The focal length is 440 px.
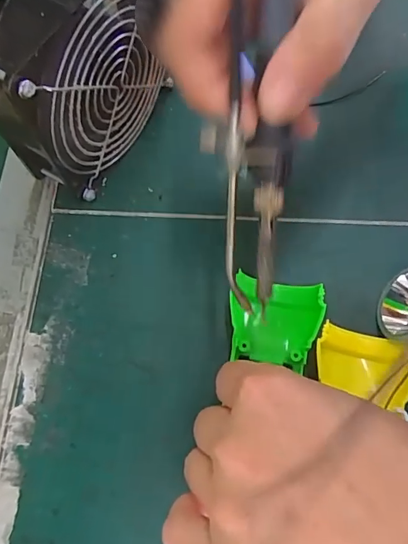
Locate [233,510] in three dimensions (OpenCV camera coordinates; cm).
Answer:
(1.0, 8.3, 16.1)

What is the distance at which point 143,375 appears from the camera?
0.259m

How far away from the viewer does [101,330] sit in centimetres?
26.7

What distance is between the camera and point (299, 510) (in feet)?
0.490

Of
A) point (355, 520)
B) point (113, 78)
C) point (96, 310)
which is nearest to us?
point (355, 520)

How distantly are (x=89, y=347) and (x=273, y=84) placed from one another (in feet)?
0.606

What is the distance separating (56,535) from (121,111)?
0.236m

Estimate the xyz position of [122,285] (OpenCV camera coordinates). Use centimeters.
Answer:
(-5.1, 0.7, 27.6)

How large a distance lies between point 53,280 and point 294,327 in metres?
0.151

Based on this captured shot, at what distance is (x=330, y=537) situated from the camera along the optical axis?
143mm

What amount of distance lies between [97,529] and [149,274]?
0.451ft

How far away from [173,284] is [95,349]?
6.0cm

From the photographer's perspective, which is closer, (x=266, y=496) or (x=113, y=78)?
(x=266, y=496)

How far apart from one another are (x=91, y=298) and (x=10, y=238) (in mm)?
70

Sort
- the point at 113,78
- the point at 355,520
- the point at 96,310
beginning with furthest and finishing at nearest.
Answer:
the point at 96,310, the point at 113,78, the point at 355,520

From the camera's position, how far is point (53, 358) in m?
0.264

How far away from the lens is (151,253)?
281 mm

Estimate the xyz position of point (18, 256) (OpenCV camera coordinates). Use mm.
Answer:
(-119, -11, 282)

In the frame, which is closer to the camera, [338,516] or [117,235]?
[338,516]

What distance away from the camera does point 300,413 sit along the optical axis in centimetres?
15.8

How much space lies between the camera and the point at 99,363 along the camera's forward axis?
0.857ft

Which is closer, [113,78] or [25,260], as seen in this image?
[113,78]

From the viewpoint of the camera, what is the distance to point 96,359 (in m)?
0.262
